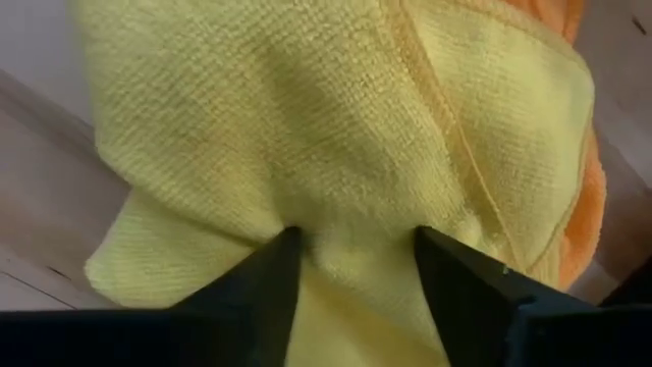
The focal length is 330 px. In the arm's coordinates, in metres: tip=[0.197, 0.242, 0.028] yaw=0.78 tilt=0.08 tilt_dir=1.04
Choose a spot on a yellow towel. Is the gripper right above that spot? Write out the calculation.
Yellow towel: pixel (336, 153)
Spot straight below the gripper: (363, 239)
Error right in the picture ≈ -0.010 m
Error up in the picture ≈ 0.031 m
Picture right, in the arm's axes = (cos(yaw), sin(yaw)) = (cos(0.78), sin(0.78)) = (0.711, 0.703)
Picture up, in the arm's axes = (-sin(yaw), cos(yaw)) = (-0.703, 0.711)
Move = error right * picture right + error up * picture up = -0.010 * (0.711, 0.703) + 0.031 * (-0.703, 0.711) = (-0.029, 0.015) m
New position = tip + move = (0.197, 0.242) + (-0.029, 0.015) = (0.168, 0.257) m
Distance to move = sqrt((-0.029)^2 + 0.015^2) = 0.033 m
Lined up (within 0.02 m)? 0.033 >= 0.02, so no
